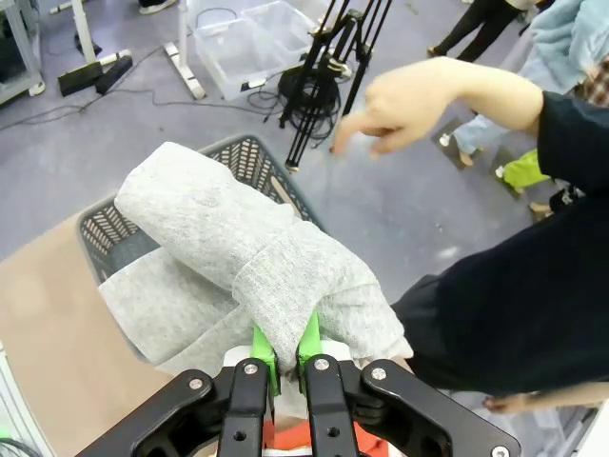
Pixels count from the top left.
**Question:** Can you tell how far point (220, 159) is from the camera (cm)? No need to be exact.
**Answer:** ~52 cm

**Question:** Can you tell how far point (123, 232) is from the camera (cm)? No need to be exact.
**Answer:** ~50 cm

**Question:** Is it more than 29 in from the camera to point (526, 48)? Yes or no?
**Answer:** yes

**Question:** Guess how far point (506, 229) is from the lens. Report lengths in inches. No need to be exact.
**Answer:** ~75 in

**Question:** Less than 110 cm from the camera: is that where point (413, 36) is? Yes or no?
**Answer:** no

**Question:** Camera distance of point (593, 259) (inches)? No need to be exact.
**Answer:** ~14 in

